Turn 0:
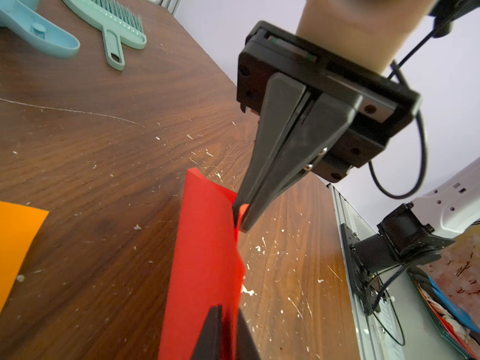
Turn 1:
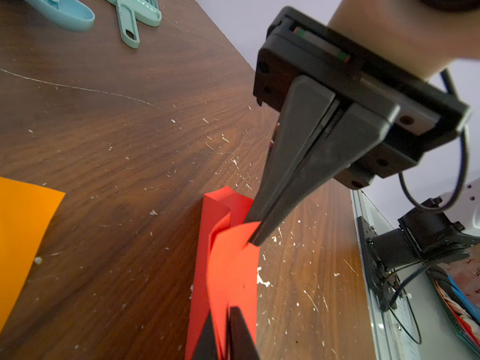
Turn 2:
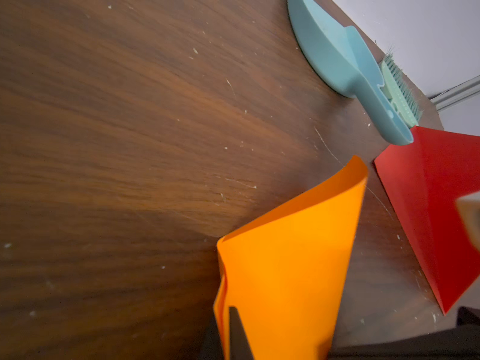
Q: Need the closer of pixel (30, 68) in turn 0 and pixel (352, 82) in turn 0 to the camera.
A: Pixel (352, 82) in turn 0 is closest.
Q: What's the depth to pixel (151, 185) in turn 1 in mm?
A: The depth is 169 millimetres.
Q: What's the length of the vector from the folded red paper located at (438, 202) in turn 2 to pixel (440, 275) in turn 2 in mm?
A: ~90 millimetres
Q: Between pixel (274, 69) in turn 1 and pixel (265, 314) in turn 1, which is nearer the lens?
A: Pixel (274, 69) in turn 1 is in front.
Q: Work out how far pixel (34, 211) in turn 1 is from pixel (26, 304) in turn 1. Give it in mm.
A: My estimate is 46 millimetres.
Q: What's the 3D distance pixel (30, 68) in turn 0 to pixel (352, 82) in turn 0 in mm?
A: Roughly 265 millimetres.
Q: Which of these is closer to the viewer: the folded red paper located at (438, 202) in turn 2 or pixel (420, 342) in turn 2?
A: Pixel (420, 342) in turn 2, I think.
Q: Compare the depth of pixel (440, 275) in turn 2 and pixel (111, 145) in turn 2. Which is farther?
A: Pixel (440, 275) in turn 2 is the more distant one.
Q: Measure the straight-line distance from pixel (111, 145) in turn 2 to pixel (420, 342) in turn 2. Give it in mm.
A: 187 millimetres or so.
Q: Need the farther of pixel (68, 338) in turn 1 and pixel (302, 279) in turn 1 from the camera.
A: Probably pixel (302, 279) in turn 1.
